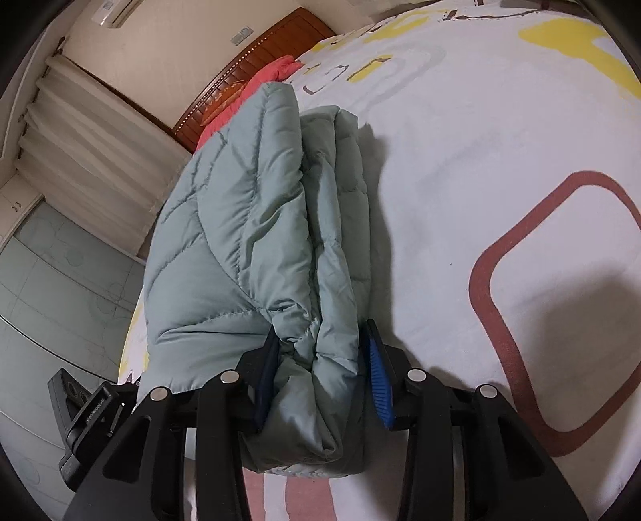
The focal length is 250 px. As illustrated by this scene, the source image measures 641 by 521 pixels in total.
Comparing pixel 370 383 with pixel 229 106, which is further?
pixel 229 106

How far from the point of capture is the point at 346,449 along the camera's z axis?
0.081 metres

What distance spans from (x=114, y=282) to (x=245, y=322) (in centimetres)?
262.0

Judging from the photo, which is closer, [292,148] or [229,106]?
[292,148]

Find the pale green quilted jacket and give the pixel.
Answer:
(240, 224)

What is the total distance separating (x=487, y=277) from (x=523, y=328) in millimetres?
27

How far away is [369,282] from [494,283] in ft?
0.195

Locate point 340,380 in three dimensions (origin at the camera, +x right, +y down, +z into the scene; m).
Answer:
(0.006, 0.043, 0.088)

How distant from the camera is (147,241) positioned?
80.81 inches

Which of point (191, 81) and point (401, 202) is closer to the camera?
point (401, 202)

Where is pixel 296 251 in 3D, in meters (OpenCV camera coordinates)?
(-0.012, -0.007, 0.106)

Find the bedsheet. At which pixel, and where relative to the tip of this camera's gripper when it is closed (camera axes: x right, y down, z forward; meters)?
[460, 168], offset (0.075, -0.092, -0.015)

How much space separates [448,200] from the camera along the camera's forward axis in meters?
0.112

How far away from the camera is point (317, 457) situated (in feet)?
0.225

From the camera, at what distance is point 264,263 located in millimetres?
109

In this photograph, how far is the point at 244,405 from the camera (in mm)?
65

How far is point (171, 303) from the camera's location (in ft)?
0.385

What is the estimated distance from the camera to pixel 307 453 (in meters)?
0.068
